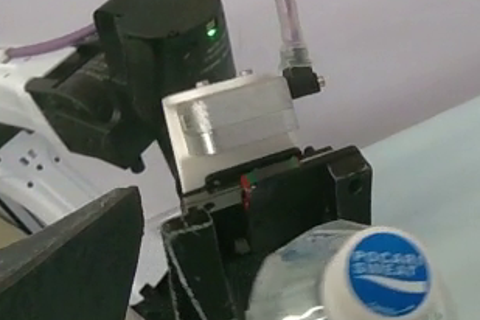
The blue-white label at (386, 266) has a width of 1 inch.
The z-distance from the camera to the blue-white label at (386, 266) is 7 inches.
